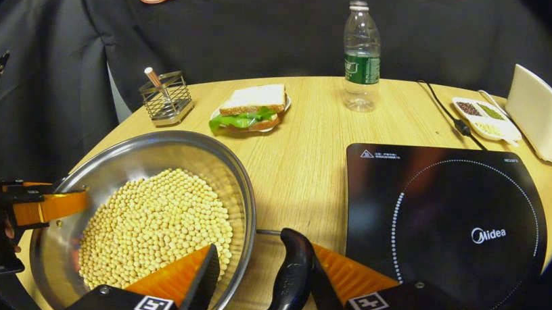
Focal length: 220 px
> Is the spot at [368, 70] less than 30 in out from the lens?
yep
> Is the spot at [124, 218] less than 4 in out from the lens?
nope
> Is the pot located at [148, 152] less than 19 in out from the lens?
yep
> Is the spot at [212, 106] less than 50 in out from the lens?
yep
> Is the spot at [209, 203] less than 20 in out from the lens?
yep
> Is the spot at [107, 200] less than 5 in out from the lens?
nope
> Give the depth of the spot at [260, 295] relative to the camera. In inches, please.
Around 6.3 in.
